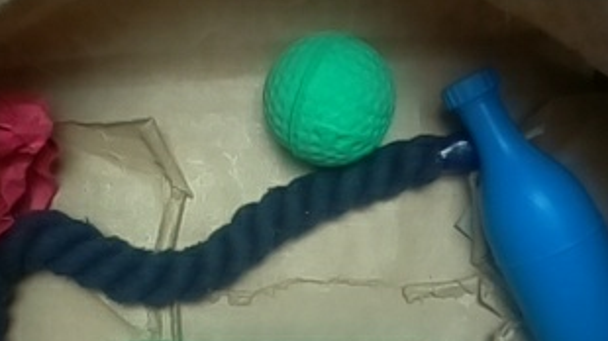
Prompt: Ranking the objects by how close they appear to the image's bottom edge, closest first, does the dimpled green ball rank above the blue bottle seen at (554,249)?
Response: no

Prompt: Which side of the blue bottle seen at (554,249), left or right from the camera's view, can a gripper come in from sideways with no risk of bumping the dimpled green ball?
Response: right

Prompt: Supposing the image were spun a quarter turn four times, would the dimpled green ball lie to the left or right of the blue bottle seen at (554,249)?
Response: left

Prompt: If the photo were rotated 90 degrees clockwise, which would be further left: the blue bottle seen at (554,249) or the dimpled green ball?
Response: the blue bottle

